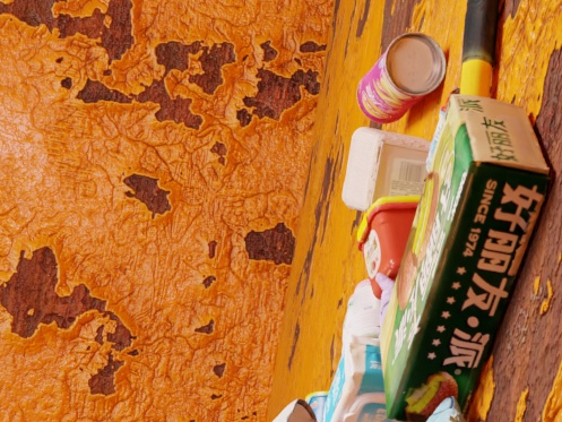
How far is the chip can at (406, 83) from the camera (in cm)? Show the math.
Edges: (364, 115), (436, 43)
Physical size parallel to the image plane ≈ 12.0 cm
Size in pixels = √((436 - 364)² + (115 - 43)²) = 102 px
Focal length ≈ 1040 px
Distance = focal length × physical size / size in pixels = 1040 × 12.0 / 102 = 122.4 cm
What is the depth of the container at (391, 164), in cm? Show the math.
Edges: (345, 169), (425, 169)
Physical size parallel to the image plane ≈ 8.4 cm
Size in pixels = 425 - 345 = 80 px
Distance = focal length × physical size / size in pixels = 1040 × 8.4 / 80 = 109.2 cm
